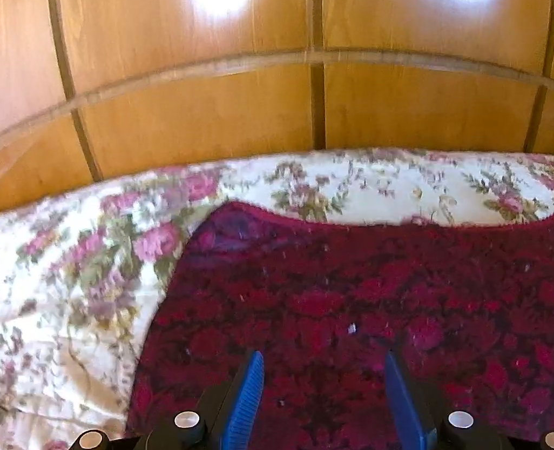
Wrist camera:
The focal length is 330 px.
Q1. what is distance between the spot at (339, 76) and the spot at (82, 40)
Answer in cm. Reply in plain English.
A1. About 41.4cm apart.

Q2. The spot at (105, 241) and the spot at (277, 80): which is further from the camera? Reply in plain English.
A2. Looks like the spot at (277, 80).

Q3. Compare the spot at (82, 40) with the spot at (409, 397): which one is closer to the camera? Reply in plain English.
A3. The spot at (409, 397), I think.

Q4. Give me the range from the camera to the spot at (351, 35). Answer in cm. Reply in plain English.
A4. Its depth is about 42.6cm.

